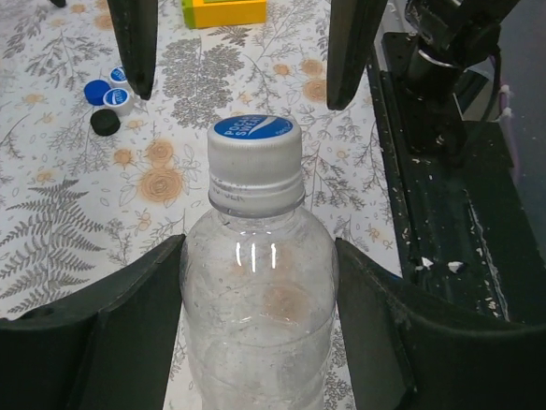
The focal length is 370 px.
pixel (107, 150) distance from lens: 15.3 inches.
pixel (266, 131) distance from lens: 4.2 inches.
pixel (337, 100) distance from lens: 4.2 inches.
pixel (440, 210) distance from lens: 14.9 inches.
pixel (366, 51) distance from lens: 3.8 inches.
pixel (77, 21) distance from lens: 19.1 inches.
